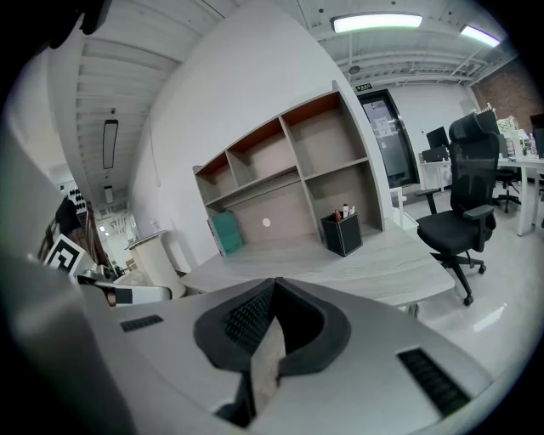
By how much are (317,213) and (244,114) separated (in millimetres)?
683

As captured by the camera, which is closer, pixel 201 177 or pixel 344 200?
pixel 344 200

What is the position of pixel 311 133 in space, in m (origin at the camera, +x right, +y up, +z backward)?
(0.168, 0.378, -0.517)

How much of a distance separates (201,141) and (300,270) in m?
1.035

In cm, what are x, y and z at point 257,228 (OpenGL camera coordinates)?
(-11.1, -8.2, -78.6)

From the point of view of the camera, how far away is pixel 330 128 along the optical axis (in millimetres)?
478

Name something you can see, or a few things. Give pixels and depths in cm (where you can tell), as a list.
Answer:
- black office chair (464, 200)
- black pen holder (342, 234): 34.4 cm
- teal book (226, 232): 76.2 cm
- grey wooden desk (341, 263): 33.2 cm

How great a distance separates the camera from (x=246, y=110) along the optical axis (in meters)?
0.599

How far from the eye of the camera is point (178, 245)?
1398 millimetres

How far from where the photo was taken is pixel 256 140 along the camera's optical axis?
23.15 inches

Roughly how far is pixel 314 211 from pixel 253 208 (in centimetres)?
38.0

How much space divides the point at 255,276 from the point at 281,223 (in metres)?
0.349

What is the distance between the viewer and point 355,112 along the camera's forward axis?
1.338ft

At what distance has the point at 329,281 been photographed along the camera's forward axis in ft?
0.941

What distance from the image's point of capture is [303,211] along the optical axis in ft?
2.092

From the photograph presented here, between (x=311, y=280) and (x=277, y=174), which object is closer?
(x=311, y=280)

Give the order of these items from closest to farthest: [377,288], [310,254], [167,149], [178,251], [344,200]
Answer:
[377,288] < [310,254] < [344,200] < [167,149] < [178,251]

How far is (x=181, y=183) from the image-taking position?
102.3 cm
